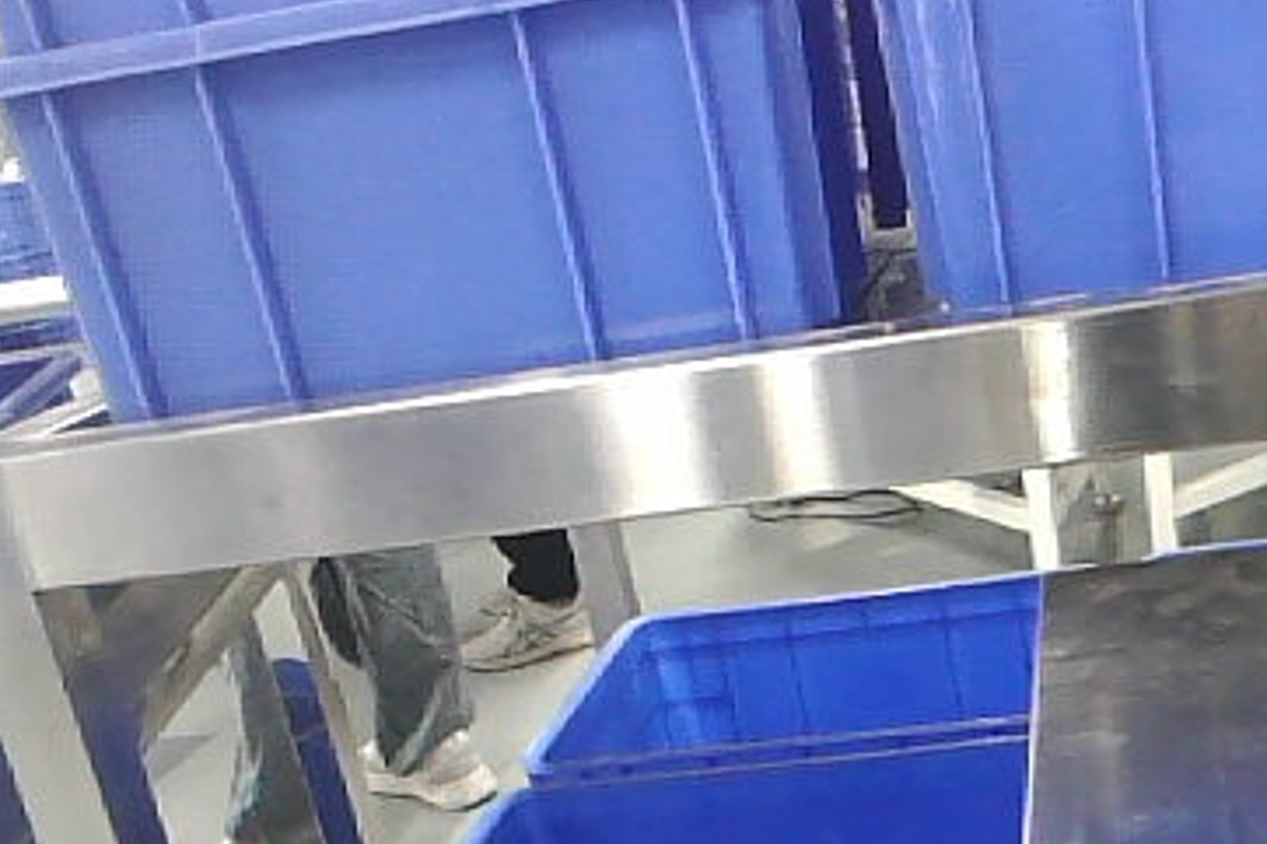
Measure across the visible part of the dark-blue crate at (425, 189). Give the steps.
Real size ≈ 32.0 cm
Endpoints: (62, 251), (822, 122)
Size in pixels = √((822 − 62)² + (251 − 122)²) = 771 px
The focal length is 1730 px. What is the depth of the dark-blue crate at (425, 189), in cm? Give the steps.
Distance from the camera = focal length × real size ÷ size in pixels = 1730 × 32.0 ÷ 771 = 71.8 cm
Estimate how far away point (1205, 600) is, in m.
0.633
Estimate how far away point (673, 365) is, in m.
0.667
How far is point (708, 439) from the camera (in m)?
0.672
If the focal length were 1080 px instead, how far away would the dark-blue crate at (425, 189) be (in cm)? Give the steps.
Distance from the camera = focal length × real size ÷ size in pixels = 1080 × 32.0 ÷ 771 = 44.8 cm
